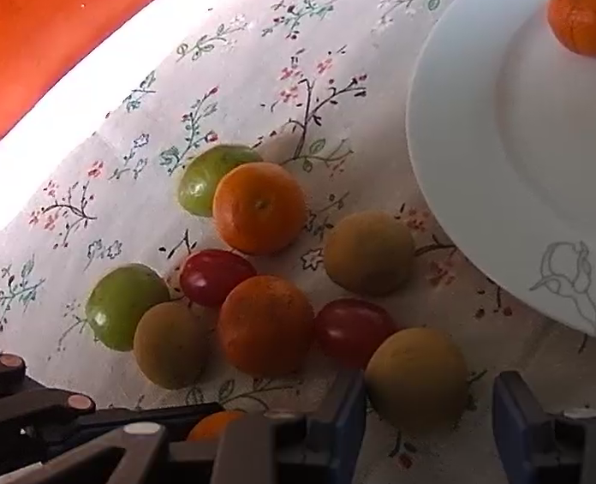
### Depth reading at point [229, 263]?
22 cm

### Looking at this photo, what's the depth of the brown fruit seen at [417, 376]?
15 cm

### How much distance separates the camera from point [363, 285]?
19 cm

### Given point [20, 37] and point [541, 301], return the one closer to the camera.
point [541, 301]

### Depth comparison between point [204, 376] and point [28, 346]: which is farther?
point [28, 346]

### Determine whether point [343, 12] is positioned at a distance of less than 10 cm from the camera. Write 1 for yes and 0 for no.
0

